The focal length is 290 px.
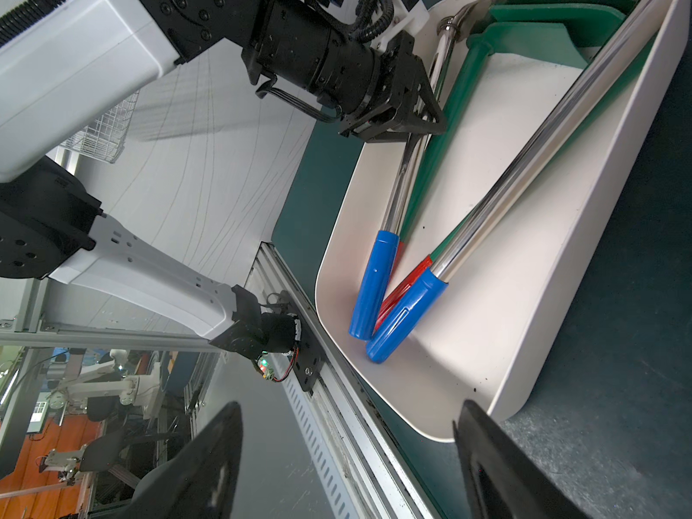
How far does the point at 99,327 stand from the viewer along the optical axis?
64.7cm

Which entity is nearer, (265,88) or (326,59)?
(326,59)

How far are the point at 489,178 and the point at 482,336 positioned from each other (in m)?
0.153

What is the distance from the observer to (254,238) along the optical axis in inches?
28.45

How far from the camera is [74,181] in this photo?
0.264 m

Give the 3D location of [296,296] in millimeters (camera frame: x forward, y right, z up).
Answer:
(544, -92, -63)

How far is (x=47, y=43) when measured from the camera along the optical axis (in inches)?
7.12

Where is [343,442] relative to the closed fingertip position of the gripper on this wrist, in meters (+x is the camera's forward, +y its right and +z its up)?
(0.288, -0.004, -0.174)

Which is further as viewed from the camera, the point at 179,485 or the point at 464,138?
the point at 464,138

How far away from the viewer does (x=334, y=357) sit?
1.423ft

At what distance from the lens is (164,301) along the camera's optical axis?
337 millimetres

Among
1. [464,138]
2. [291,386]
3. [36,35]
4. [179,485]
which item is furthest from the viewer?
[291,386]

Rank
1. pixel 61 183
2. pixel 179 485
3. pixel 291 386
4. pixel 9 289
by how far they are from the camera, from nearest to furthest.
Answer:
pixel 179 485 → pixel 61 183 → pixel 291 386 → pixel 9 289

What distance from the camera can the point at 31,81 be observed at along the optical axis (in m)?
0.187

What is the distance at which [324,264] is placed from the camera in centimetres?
37.2

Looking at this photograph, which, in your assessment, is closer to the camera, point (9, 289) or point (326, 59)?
point (326, 59)

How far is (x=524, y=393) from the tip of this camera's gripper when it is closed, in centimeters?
19.1

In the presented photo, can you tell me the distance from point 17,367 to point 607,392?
3.437 feet

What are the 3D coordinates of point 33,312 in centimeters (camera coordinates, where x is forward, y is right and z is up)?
(56.8, -61.5, -9.6)

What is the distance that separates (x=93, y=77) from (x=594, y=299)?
15.51 inches

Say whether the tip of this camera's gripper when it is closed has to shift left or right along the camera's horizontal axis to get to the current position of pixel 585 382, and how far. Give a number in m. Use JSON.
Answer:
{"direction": "right", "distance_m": 0.177}

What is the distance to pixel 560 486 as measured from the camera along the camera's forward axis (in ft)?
0.713

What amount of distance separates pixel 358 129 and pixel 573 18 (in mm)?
191

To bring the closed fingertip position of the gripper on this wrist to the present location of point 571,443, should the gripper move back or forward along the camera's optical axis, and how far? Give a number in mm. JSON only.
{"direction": "forward", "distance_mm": 121}

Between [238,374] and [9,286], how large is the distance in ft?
1.480

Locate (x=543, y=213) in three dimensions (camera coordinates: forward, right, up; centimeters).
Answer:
(26.3, 17.7, 3.9)

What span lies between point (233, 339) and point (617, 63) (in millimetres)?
466
